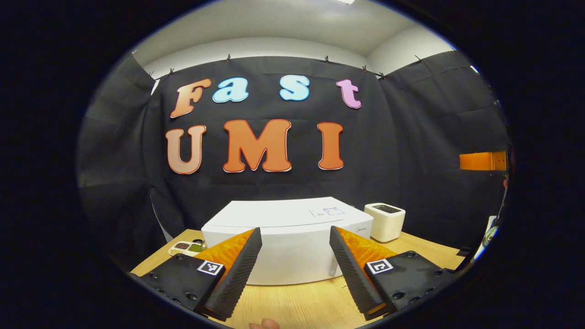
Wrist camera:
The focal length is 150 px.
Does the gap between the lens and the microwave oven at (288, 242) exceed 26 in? no
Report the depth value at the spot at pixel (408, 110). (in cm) 76.0 cm from the camera.
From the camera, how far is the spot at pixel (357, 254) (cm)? I'd estimate 8.4 cm.
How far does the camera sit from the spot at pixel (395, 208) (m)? About 0.521 m.
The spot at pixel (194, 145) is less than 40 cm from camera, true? no
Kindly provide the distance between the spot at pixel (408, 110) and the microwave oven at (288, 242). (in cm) approx 120.9 cm
